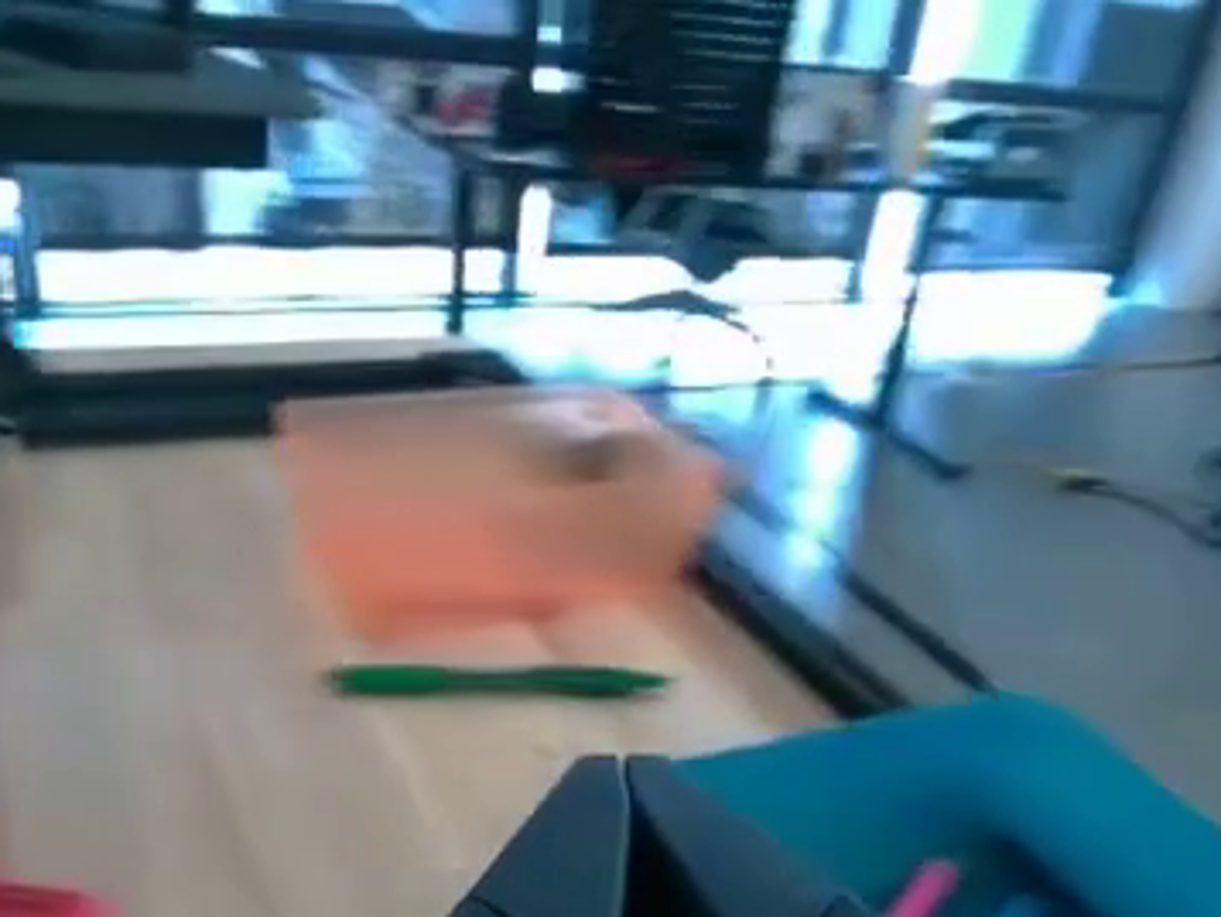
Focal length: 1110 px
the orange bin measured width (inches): 7.6
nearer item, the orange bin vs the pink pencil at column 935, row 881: pink pencil
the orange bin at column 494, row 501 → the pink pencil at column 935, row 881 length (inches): 9.0
